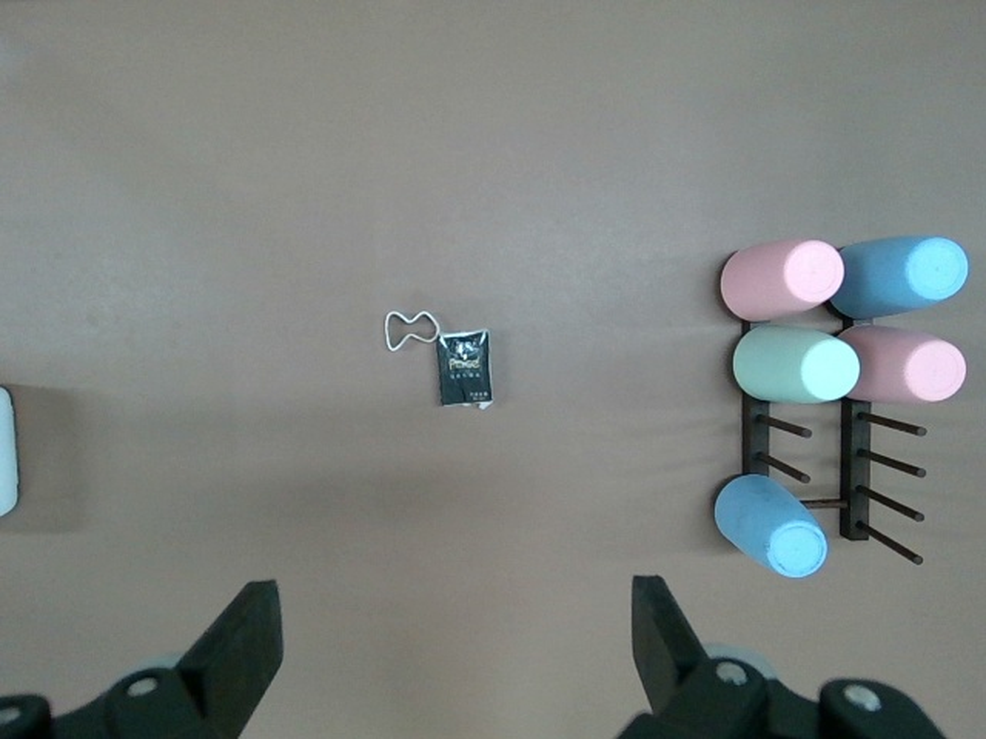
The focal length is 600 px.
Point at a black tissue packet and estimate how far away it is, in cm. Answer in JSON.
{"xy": [464, 353], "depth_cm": 59.8}
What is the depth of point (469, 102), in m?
0.598
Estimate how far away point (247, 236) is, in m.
0.612
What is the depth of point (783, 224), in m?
0.605
